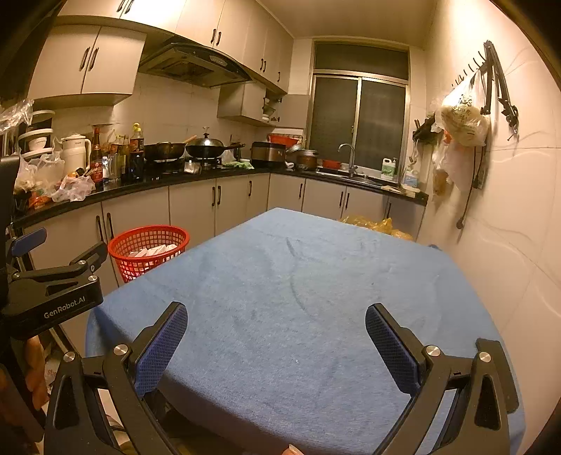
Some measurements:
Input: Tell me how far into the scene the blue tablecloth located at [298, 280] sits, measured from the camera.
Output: 37.6 cm
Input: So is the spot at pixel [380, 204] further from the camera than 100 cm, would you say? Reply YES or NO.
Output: YES
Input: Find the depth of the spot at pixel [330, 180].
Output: 171.0 cm
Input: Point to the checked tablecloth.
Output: Can't see any checked tablecloth
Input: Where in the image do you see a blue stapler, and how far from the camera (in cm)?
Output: Can't see any blue stapler
